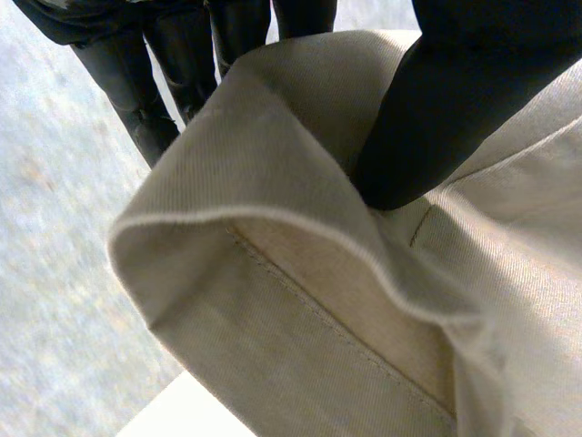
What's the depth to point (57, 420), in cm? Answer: Around 55.3 centimeters
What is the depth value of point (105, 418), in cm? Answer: Around 58.5 centimeters
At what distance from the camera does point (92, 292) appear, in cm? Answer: Around 56.1 centimeters
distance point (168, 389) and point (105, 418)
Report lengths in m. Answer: Around 0.104 meters
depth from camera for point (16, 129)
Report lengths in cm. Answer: Around 50.1 centimeters
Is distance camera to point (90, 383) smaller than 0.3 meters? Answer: No
